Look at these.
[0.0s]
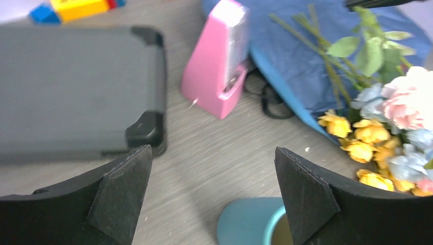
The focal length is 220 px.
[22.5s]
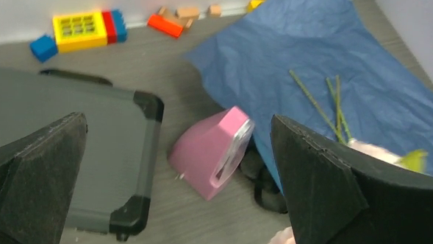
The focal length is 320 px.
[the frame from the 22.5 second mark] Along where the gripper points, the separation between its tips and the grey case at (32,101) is 20 cm.
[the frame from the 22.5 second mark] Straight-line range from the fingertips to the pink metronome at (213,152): 31 cm.
